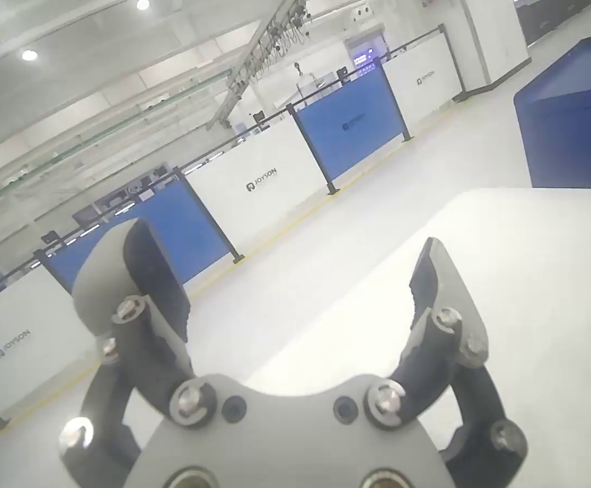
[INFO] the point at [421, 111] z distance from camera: 366.4 centimetres
